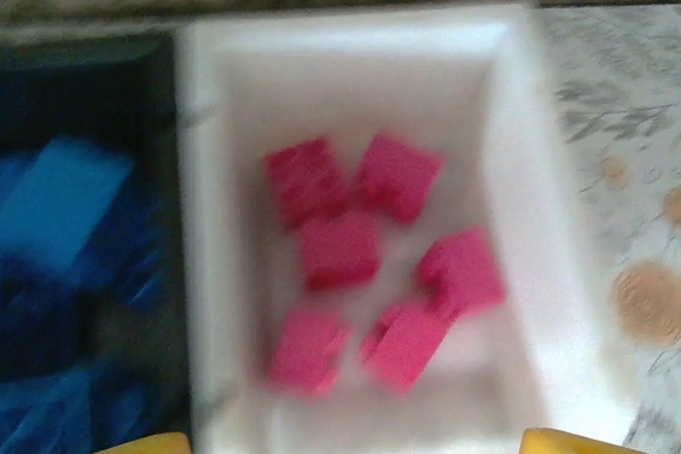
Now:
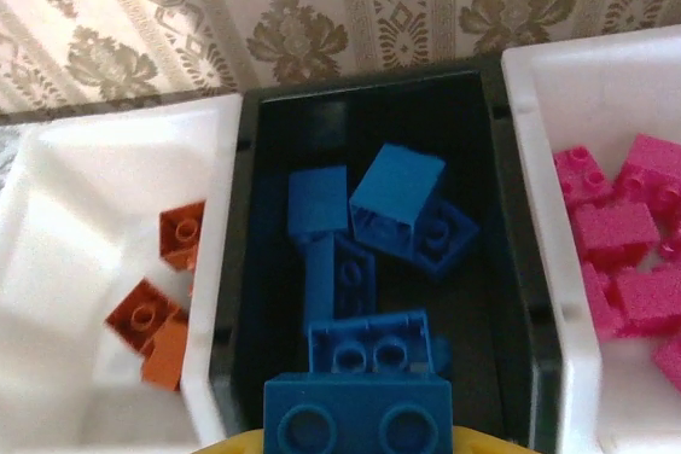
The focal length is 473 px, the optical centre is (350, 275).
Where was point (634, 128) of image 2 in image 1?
[373, 120]
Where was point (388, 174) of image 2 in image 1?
[46, 189]
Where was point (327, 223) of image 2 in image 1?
out of view
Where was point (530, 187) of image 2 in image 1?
[193, 231]
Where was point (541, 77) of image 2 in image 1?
[236, 66]
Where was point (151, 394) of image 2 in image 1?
out of view
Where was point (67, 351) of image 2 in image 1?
out of view
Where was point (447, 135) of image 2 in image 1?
[143, 127]
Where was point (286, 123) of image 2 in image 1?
out of view
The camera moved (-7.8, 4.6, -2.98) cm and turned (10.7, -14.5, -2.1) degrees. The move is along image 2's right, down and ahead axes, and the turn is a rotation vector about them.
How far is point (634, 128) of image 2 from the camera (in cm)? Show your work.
Same point in image 1: (373, 120)
Lens distortion: small
Corrected for the turn = (373, 120) rotated by (-10.7, 14.5, 2.1) degrees = (498, 212)
Disparity in x = 498 - 634 = -136 px
Pixels from centre = 498 - 350 = 148 px
Depth = (focal length · move right - pixels from centre · move ahead) / disparity = (473 · (-7.8) - 148 · (-2.98)) / (-136) = (-3689.4 - (-441.04)) / (-136) = -3248.36 / (-136) = 23.9 cm
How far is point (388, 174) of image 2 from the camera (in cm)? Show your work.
Same point in image 1: (46, 189)
Lens distortion: small
Corrected for the turn = (46, 189) rotated by (-10.7, 14.5, 2.1) degrees = (199, 276)
Disparity in x = 199 - 388 = -189 px
Pixels from centre = 199 - 350 = -151 px
Depth = (focal length · move right - pixels from centre · move ahead) / disparity = (473 · (-7.8) - (-151) · (-2.98)) / (-189) = (-3689.4 - 449.98) / (-189) = -4139.38 / (-189) = 21.9 cm
